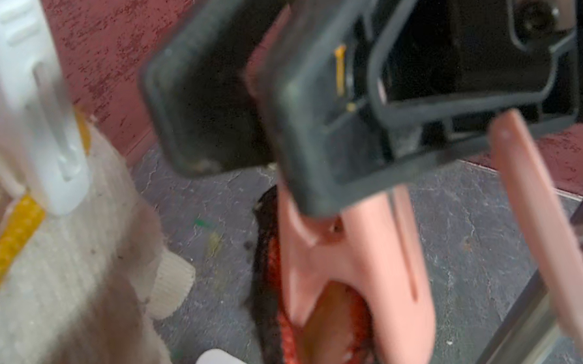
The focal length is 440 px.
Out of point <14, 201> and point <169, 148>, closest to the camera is point <169, 148>.
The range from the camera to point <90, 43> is 49.8 centimeters.
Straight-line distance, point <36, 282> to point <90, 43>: 47.2 centimeters.
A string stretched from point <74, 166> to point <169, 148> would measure 4.9 centimeters.
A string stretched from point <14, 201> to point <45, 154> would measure 1.3 centimeters.
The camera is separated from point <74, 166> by 9.4 centimeters.
